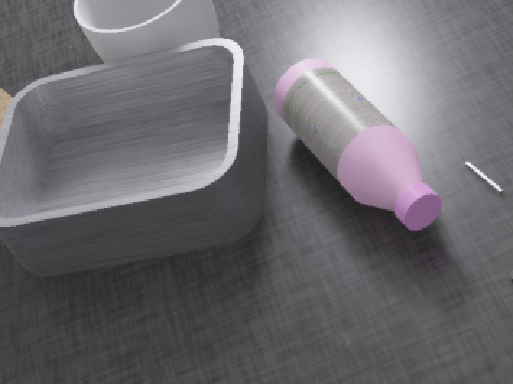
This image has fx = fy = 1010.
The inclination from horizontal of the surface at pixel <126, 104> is 90 degrees.
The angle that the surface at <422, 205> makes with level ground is 89 degrees.
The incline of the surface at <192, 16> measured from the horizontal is 88 degrees.
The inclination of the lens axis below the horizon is 44 degrees.
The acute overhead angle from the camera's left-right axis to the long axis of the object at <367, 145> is 62 degrees.
